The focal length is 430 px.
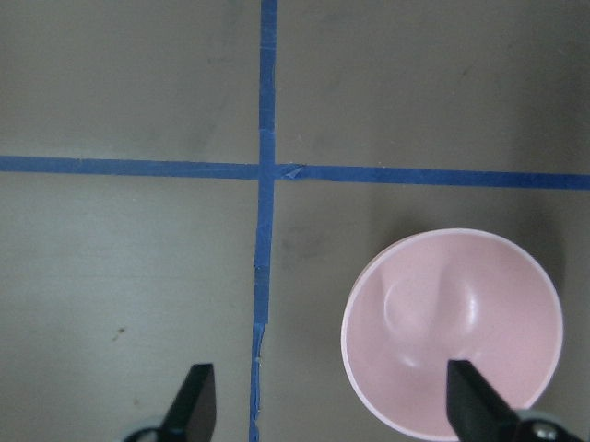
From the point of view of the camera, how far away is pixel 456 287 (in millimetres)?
278

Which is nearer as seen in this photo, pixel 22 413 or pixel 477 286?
pixel 477 286

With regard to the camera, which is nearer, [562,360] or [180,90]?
[180,90]

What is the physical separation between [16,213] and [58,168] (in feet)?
0.14

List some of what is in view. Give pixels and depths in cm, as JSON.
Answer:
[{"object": "bowl", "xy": [452, 332], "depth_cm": 28.4}]

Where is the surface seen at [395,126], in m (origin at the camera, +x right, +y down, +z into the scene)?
(0.063, -0.061, 0.271)

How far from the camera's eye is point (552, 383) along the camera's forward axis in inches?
11.63

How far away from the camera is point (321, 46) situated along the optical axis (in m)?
0.27

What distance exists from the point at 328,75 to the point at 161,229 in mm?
145

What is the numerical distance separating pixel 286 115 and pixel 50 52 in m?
0.15

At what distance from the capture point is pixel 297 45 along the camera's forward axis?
26.5cm

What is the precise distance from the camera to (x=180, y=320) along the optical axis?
11.25 inches

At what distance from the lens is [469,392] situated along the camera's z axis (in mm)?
128

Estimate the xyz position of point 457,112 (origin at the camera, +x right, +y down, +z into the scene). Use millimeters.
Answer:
(102, -69, 270)

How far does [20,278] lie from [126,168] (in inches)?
4.06

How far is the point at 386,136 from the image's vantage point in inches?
10.71

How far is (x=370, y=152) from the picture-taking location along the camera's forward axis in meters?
0.27
